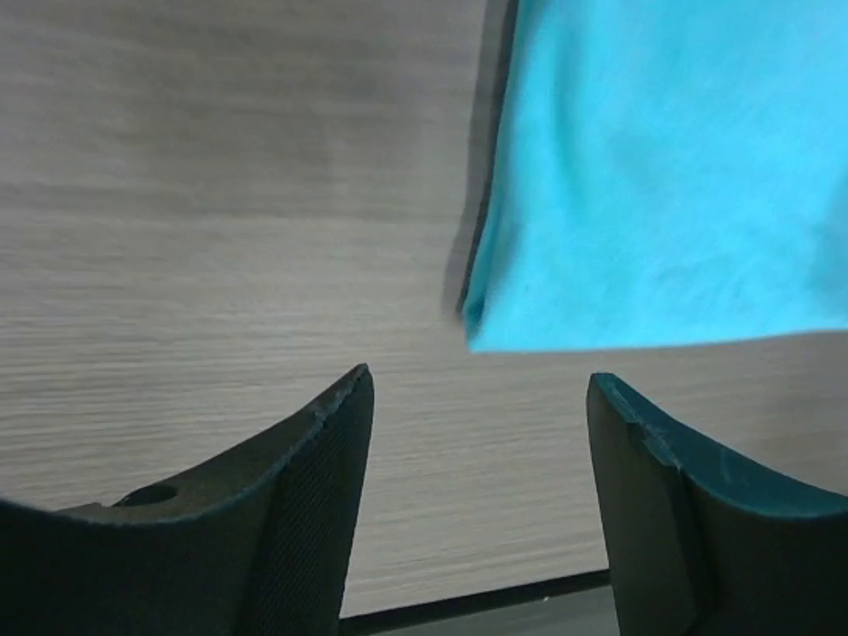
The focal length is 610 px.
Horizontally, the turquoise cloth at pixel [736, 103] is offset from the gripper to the right.
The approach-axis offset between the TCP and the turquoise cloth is 3.9 in.
